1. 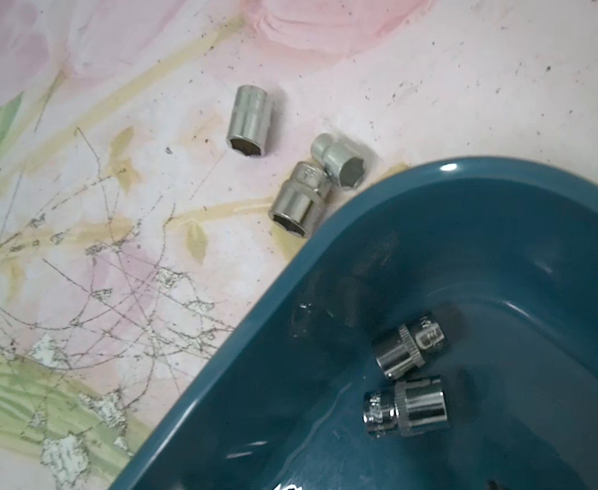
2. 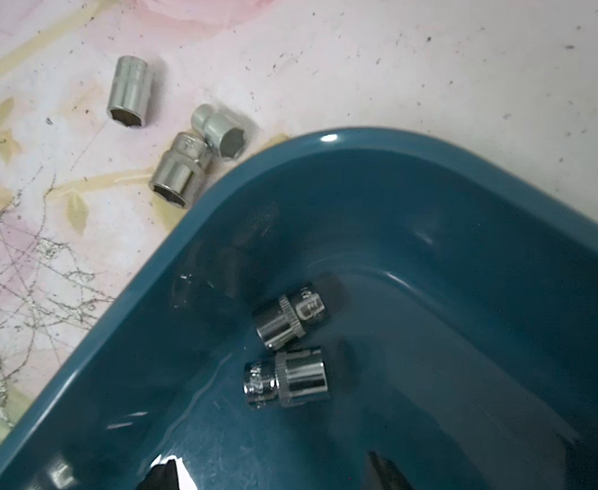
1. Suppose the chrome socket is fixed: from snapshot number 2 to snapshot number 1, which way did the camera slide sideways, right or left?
left
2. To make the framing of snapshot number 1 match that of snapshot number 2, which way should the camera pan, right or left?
right
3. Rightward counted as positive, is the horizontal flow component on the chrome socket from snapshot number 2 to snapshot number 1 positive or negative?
positive
